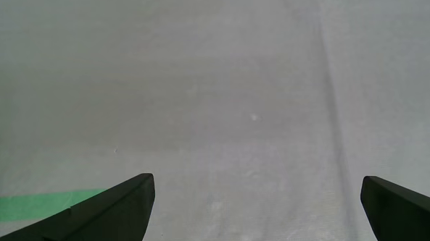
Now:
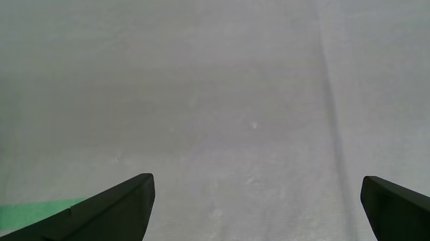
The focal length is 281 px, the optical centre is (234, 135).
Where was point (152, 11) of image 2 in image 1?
[151, 3]
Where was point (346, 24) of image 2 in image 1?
[345, 18]
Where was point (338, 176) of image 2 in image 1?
[336, 170]
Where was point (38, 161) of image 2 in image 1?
[35, 153]
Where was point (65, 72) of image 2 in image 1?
[63, 64]
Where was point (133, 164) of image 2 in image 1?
[130, 157]
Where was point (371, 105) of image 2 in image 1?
[370, 99]
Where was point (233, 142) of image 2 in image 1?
[231, 135]
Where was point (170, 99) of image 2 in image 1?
[169, 92]
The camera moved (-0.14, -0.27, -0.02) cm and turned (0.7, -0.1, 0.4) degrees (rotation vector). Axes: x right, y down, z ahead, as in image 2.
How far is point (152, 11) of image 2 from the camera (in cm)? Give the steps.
Same point in image 1: (151, 3)
Lens distortion: small
Corrected for the turn = (151, 3) rotated by (-0.7, 0.1, -0.4) degrees = (151, 8)
Parallax in y = 8 - 11 = -3 px, too small to triangulate
Depth ~ 27.0 cm
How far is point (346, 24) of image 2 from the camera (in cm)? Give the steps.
Same point in image 1: (345, 18)
Lens distortion: small
Corrected for the turn = (345, 18) rotated by (-0.7, 0.1, -0.4) degrees = (344, 21)
Parallax in y = 21 - 24 = -3 px, too small to triangulate
Depth ~ 27.8 cm
